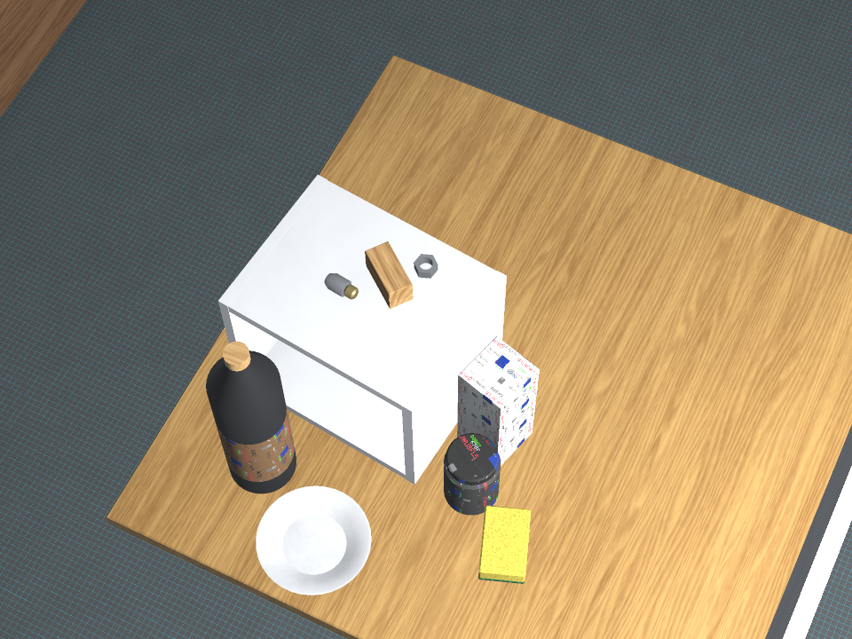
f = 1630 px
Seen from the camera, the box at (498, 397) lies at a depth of 6 feet.
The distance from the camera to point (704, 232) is 7 feet.
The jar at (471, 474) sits 7 feet from the camera.
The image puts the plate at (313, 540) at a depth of 7 feet.
